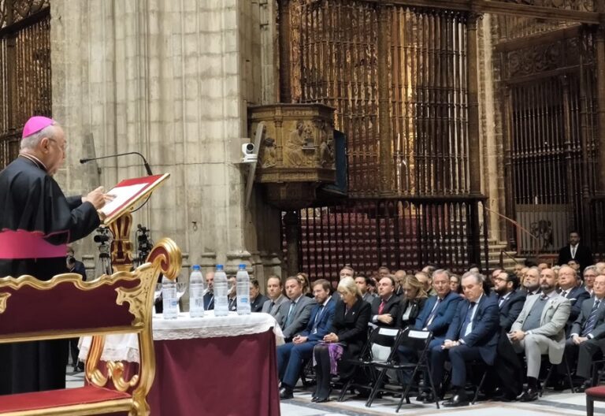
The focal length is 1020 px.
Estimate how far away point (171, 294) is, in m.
6.707
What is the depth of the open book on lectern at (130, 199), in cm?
551.6
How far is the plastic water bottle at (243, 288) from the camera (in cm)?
705.1
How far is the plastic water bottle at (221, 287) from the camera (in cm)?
689.8
